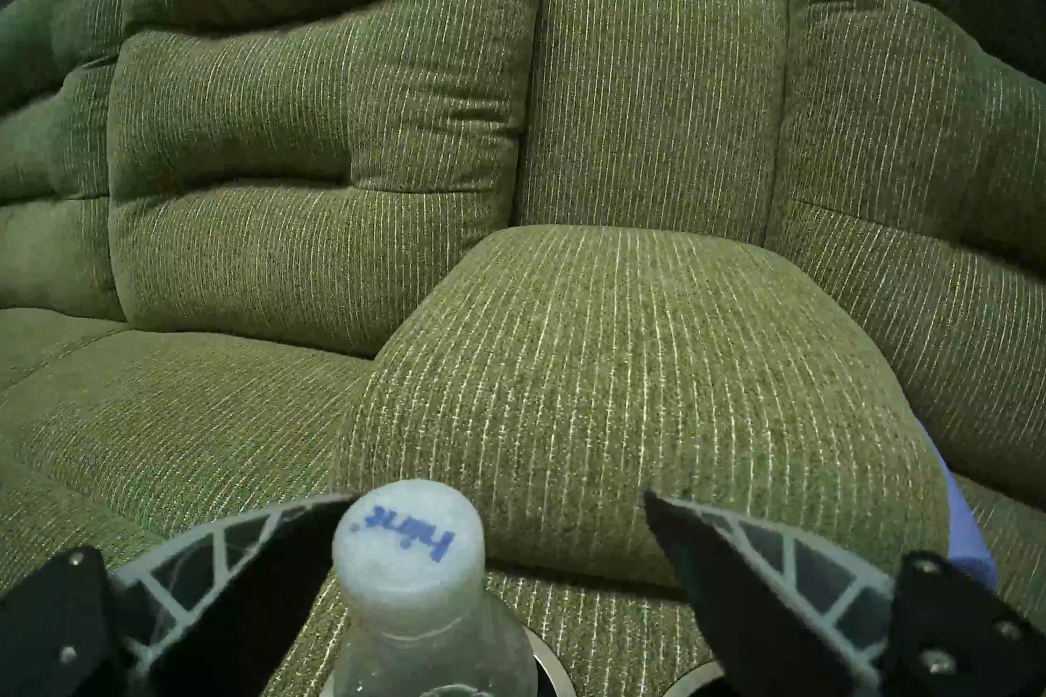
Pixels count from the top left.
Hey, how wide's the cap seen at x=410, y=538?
Approximately 3.3 cm.
